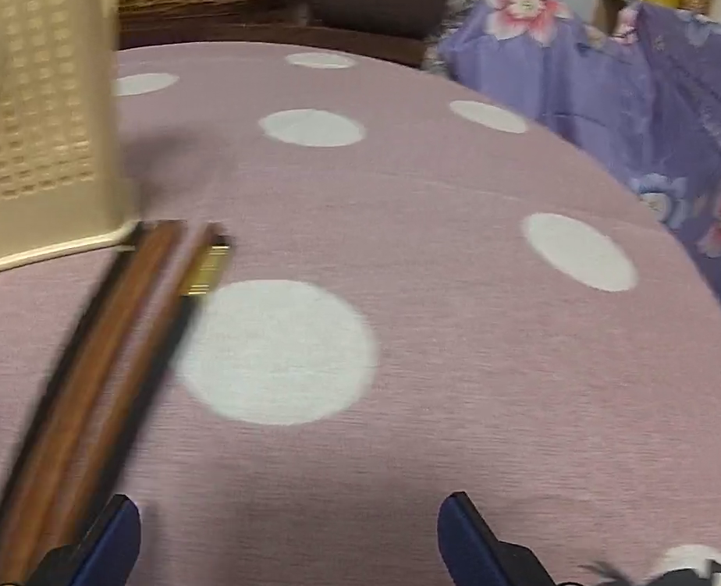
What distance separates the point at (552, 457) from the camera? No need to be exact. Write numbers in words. One hundred fifty millimetres.
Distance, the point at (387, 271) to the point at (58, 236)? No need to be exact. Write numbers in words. One hundred forty-nine millimetres.
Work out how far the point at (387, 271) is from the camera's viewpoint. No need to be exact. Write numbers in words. Two hundred eight millimetres.
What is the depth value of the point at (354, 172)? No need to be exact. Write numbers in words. Two hundred seventy-five millimetres.
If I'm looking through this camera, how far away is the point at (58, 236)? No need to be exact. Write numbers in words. One hundred eighty-five millimetres.
